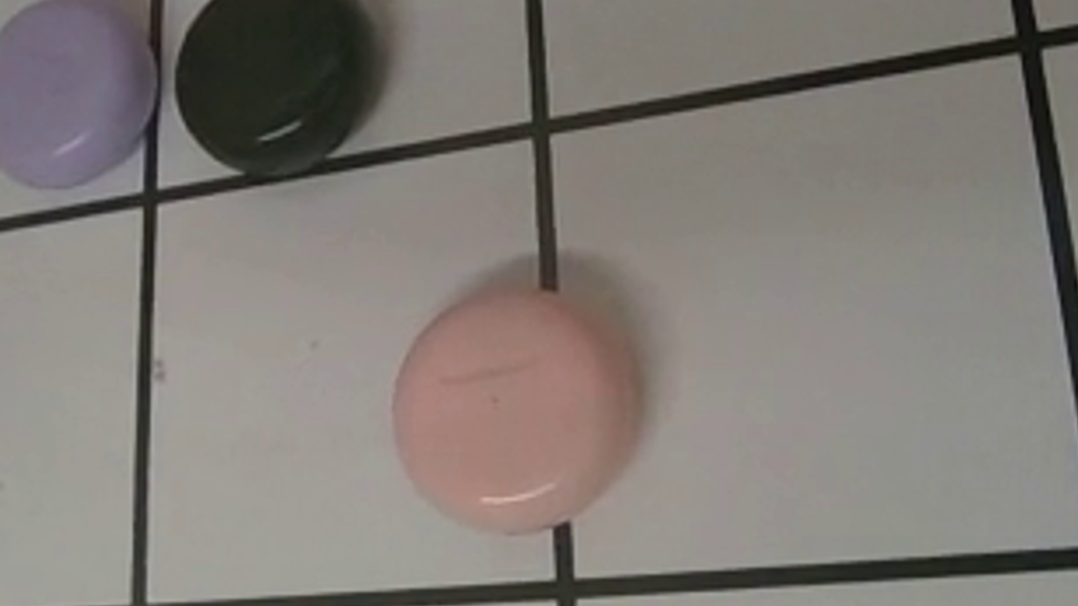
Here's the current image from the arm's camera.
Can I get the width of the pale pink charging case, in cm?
About 4.8 centimetres

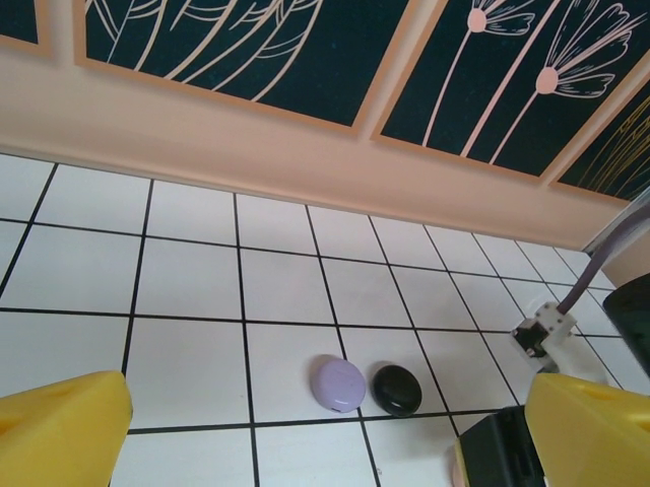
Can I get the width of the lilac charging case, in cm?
About 4.6 centimetres

